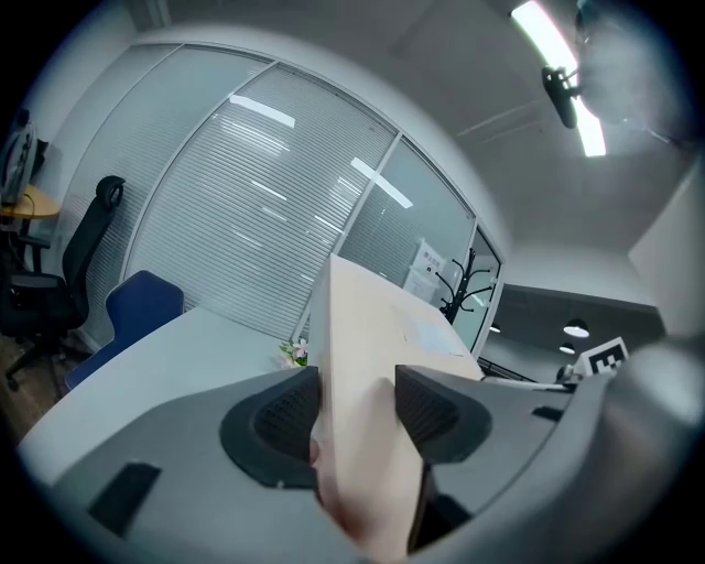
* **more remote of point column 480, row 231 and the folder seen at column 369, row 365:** point column 480, row 231
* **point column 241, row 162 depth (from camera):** 64 cm
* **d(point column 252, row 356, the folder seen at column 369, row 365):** 64 cm
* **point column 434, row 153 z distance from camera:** 111 cm
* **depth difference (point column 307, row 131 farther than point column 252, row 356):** 19 cm
